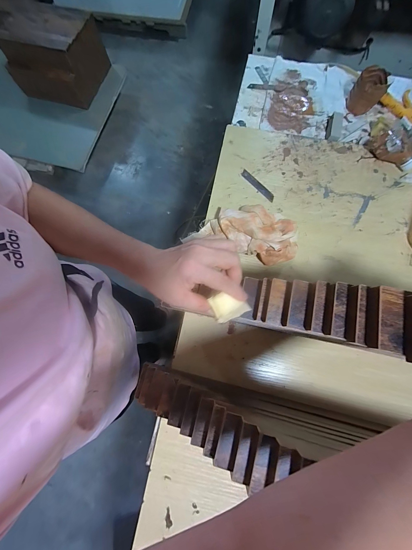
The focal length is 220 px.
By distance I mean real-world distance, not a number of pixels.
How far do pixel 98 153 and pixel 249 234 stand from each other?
175.7 centimetres

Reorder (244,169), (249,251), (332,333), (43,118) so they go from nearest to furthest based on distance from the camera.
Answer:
(332,333) → (249,251) → (244,169) → (43,118)

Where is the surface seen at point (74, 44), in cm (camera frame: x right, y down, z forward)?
(-75.7, -132.5, 126.6)

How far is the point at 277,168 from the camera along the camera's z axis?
50.9cm

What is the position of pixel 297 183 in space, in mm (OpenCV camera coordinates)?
(209, -208, 499)

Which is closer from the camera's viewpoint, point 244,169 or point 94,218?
point 94,218

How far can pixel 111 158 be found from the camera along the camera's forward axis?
1.612m

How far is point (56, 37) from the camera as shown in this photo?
1276 mm

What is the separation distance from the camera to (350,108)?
540mm

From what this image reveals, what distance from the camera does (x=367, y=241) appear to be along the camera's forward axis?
46.5 centimetres

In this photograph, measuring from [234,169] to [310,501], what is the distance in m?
0.532

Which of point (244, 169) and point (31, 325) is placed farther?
point (244, 169)

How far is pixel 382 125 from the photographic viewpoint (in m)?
0.502

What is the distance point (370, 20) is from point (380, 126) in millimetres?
684

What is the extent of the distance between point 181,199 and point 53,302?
1.414 m

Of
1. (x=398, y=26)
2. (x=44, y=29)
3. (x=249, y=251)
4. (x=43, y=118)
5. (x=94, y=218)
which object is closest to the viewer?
(x=94, y=218)

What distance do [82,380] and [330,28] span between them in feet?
4.335

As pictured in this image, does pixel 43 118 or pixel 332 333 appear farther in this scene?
pixel 43 118

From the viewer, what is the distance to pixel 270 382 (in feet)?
1.339

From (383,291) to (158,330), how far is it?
1.166 meters

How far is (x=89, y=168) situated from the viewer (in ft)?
5.193

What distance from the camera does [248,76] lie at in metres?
0.592

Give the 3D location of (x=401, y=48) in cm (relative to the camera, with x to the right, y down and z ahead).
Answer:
(94.1, -109.2, 105.8)
